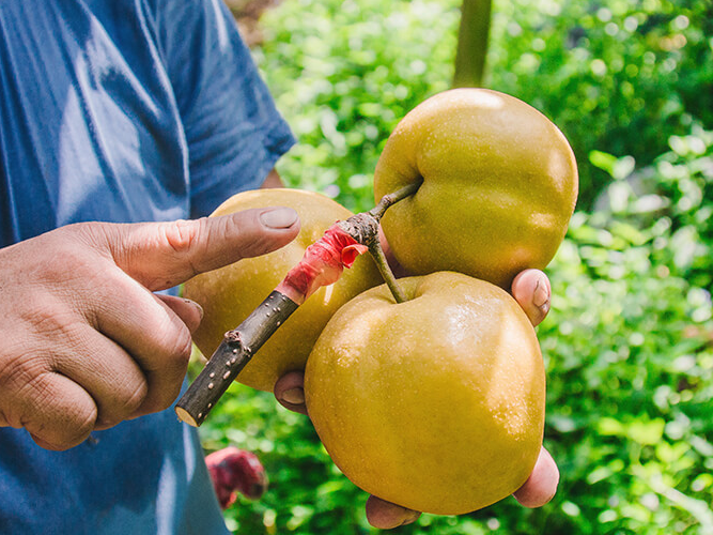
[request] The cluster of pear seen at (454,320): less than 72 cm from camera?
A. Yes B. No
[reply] A
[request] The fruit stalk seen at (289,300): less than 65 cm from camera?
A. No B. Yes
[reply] B
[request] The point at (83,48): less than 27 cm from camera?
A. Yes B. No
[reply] B
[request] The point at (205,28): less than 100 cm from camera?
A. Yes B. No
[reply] A
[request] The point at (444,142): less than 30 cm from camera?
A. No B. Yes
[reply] A
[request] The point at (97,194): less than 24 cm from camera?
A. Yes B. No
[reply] B
